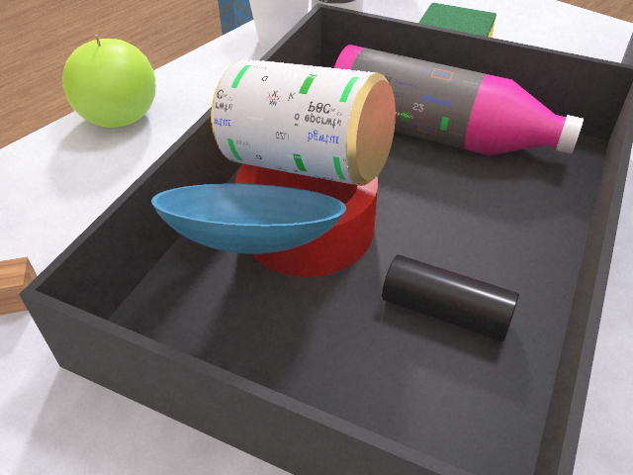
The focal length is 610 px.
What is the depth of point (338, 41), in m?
0.610
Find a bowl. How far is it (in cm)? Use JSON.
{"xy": [248, 211], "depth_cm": 42.4}
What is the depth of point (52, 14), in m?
2.260
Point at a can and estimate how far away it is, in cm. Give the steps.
Location: (305, 120)
Opposite edges: (212, 111), (393, 131)
Apparent size = √((393 − 212)² + (131 − 111)²) = 182 px
Actual size ≈ 12.5 cm
Distance = focal length × actual size ÷ apparent size = 610 × 12.5 ÷ 182 = 41.9 cm
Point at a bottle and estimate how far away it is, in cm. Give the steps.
Location: (464, 105)
Opposite edges: (447, 145), (464, 69)
Apparent size = √((464 − 447)² + (145 − 69)²) = 78 px
Actual size ≈ 6.4 cm
Distance = focal length × actual size ÷ apparent size = 610 × 6.4 ÷ 78 = 50.1 cm
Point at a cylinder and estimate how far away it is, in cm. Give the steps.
Location: (450, 297)
Opposite edges: (386, 275), (511, 317)
Apparent size = √((511 − 386)² + (317 − 275)²) = 132 px
Actual size ≈ 8.4 cm
Distance = focal length × actual size ÷ apparent size = 610 × 8.4 ÷ 132 = 38.8 cm
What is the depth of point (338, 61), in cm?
54.1
